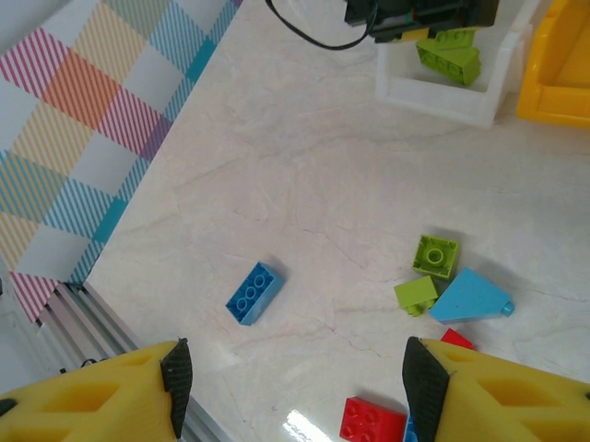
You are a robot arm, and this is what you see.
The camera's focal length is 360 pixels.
Prompt: The lime square brick at 436,255 is to the right of the end effector, true? Return a boolean.
Response: True

Prompt: What is the remaining forward travel for the fingers to reach the lime square brick at 436,255?
Response: 19.8 cm

